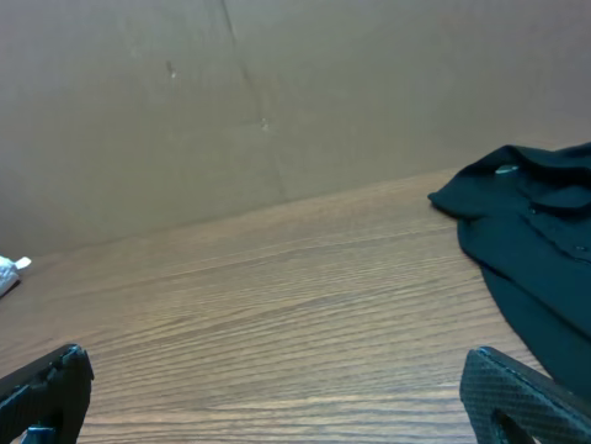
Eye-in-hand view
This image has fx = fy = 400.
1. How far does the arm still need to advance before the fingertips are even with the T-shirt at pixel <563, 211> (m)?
~0.277 meters.
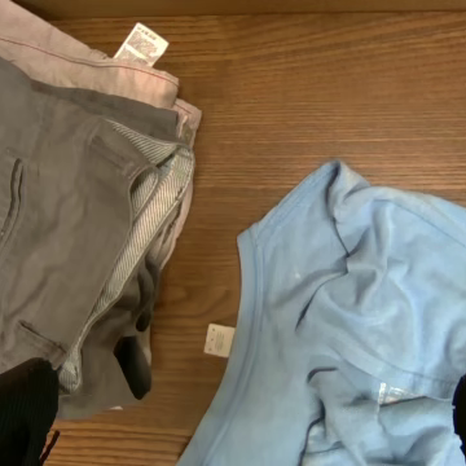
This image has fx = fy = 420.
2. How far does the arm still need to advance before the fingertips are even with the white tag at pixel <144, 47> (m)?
~0.360 meters.
